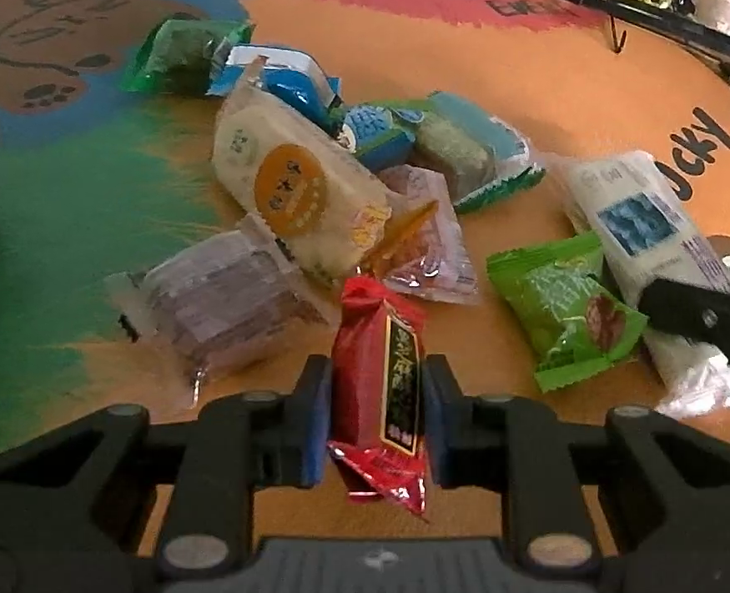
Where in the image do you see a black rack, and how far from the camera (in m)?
(661,27), 0.477 m

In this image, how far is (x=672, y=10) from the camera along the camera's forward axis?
524 millimetres

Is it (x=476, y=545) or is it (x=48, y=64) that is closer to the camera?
(x=476, y=545)

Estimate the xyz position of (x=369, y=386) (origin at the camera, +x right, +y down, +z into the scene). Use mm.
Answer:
(1, 21, 144)

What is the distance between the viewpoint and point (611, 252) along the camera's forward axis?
0.749 feet

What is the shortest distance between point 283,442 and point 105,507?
3.5cm

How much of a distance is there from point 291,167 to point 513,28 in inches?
11.40

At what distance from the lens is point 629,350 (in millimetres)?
200

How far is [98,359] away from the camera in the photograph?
0.182 meters

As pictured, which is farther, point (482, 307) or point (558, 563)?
point (482, 307)

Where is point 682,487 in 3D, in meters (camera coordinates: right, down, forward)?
(0.040, 0.026, 0.070)

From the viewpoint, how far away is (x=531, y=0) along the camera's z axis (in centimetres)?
46.6

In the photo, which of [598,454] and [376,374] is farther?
[376,374]

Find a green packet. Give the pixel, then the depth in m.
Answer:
(561,315), 0.199 m

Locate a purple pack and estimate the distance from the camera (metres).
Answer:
(227, 307), 0.175 metres

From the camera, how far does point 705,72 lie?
1.470 ft

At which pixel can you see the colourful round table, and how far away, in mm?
(594,98), 361 mm

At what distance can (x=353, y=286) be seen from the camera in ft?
0.540

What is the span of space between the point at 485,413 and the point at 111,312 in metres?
0.137

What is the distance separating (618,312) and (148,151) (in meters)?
0.199

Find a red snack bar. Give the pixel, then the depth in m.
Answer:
[381,382], 0.145 m

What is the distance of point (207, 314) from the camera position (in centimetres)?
17.3

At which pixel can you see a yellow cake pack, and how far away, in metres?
(294, 190), 0.208 metres
